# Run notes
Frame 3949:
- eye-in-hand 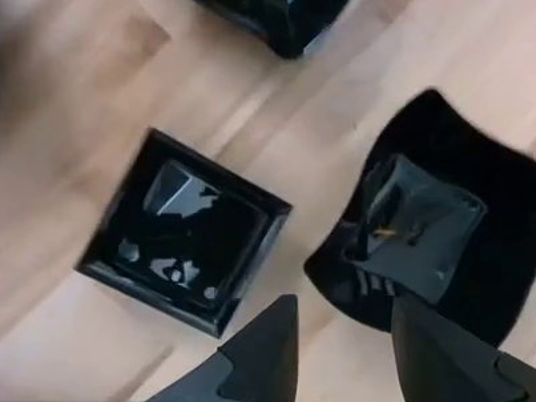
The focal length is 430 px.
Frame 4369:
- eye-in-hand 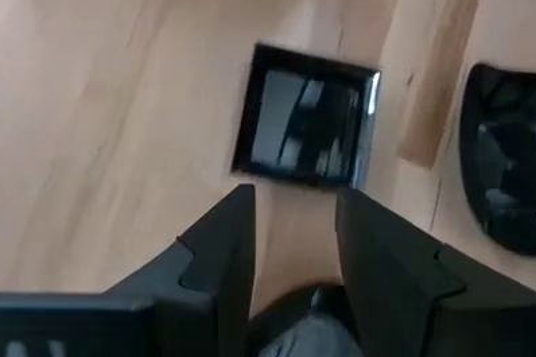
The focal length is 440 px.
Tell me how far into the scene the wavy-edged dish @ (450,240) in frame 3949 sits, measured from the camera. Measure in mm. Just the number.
182
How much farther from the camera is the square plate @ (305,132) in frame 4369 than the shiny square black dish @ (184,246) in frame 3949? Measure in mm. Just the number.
33
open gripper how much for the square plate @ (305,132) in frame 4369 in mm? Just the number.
65
